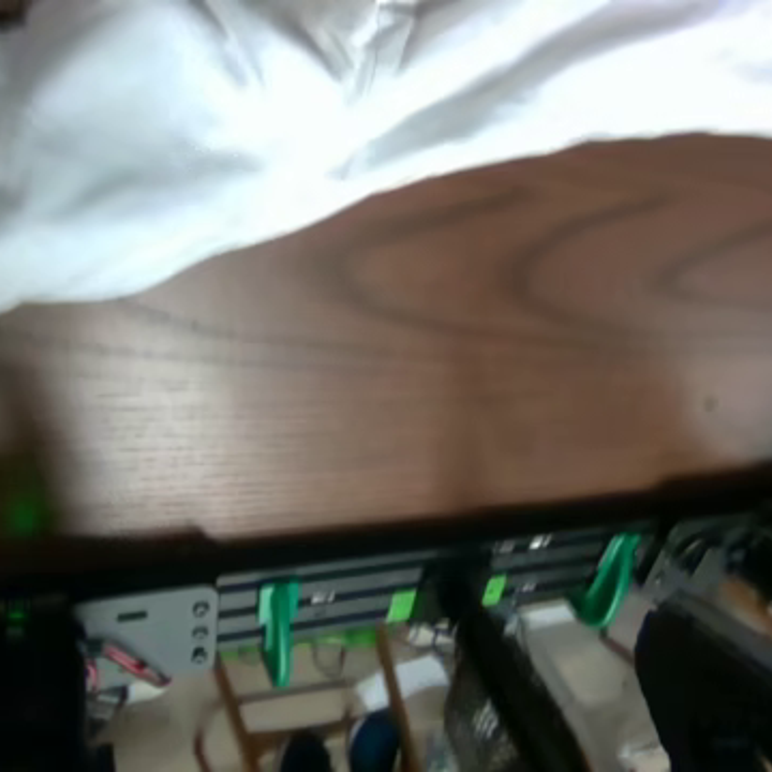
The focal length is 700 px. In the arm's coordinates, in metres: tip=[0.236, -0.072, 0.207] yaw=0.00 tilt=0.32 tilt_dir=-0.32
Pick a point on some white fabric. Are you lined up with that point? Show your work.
White fabric: at (95, 146)
Where the gripper would land: (156, 228)
Offset right in the picture ≈ -0.017 m
Offset up in the picture ≈ 0.027 m
Picture right, in the arm's axes = (cos(yaw), sin(yaw)) = (cos(0.00), sin(0.00)) = (1.000, 0.000)
Picture up, in the arm's axes = (-sin(yaw), cos(yaw)) = (0.000, 1.000)
Move = offset right * picture right + offset up * picture up = -0.017 * (1.000, 0.000) + 0.027 * (0.000, 1.000) = (-0.017, 0.027) m
Target = tip + move = (0.236, -0.072) + (-0.017, 0.027) = (0.219, -0.045) m
Distance to move = sqrt((-0.017)^2 + 0.027^2) = 0.032 m
Lined up (within 0.02 m)? 0.032 >= 0.02, so no
